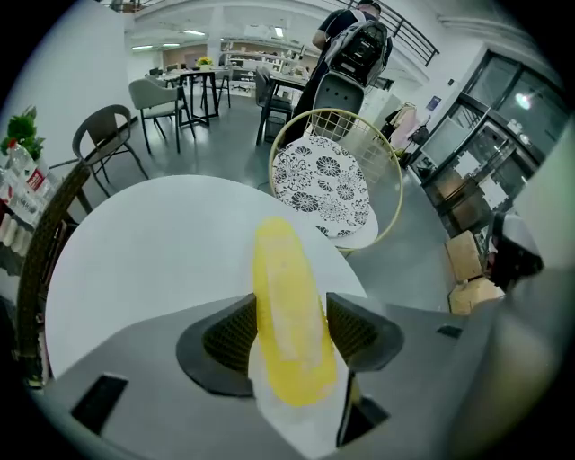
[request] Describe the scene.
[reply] A gripper holds a long yellow object over a round white table in a bright indoor space with a grey floor. Several chairs and tables stand around the room, and a person wearing a backpack is in the background. Plastic bottles and a green plant are on the left, and there are large glass panes on the right.
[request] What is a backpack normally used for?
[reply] Carrying belongings on your back
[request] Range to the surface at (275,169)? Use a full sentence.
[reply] The surface at (275,169) sits 0.428 m from the camera.
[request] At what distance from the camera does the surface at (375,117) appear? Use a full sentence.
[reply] Seen from the camera, the surface at (375,117) lies at a depth of 3.060 m.
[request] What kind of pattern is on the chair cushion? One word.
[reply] Floral
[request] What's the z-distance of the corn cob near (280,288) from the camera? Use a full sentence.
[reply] The camera sees the corn cob near (280,288) at a depth of 0.114 m.
